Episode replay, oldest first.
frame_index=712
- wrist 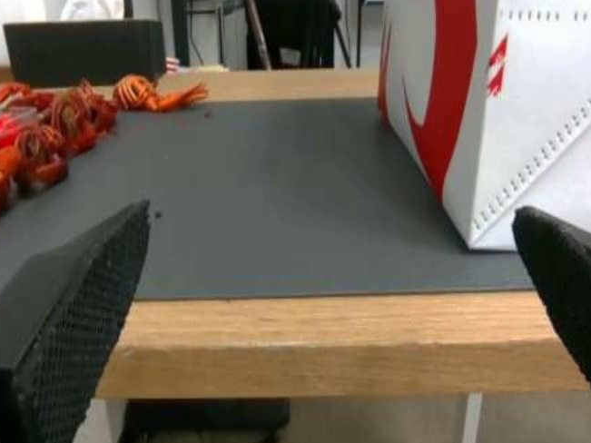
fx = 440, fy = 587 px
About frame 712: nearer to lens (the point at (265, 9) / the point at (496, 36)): the point at (496, 36)
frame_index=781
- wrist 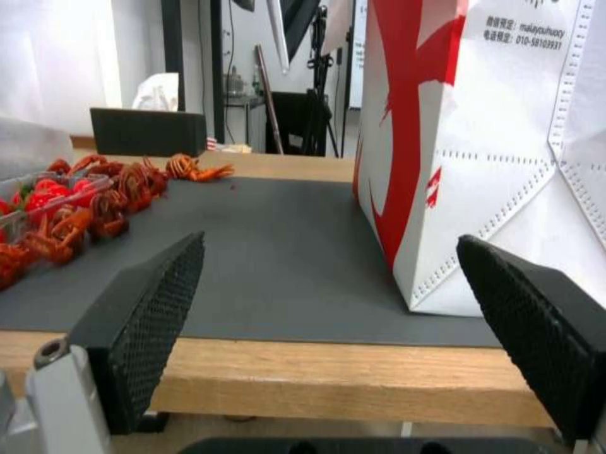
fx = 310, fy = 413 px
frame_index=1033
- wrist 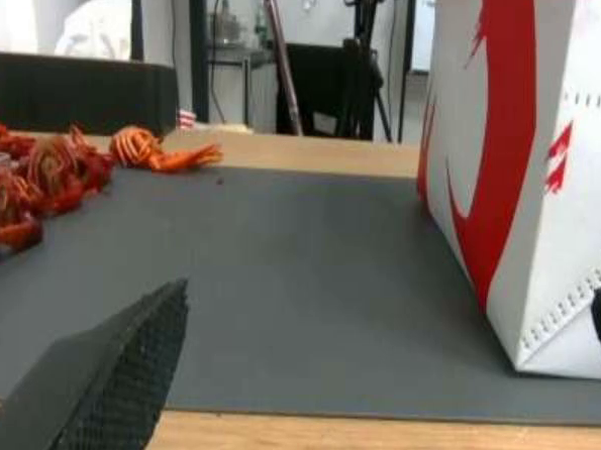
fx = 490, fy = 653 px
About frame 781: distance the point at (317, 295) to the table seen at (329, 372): 7 cm
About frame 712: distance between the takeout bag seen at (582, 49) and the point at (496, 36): 4 cm
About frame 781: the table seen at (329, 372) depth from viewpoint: 19 cm
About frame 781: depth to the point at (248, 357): 20 cm
